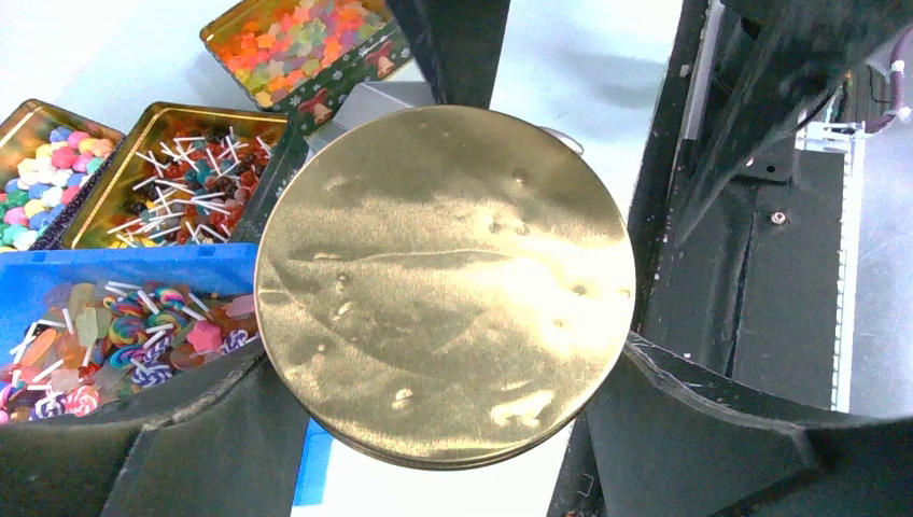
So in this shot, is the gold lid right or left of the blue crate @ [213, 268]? right
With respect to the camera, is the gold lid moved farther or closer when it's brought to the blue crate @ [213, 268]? farther
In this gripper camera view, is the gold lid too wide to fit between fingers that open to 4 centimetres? yes
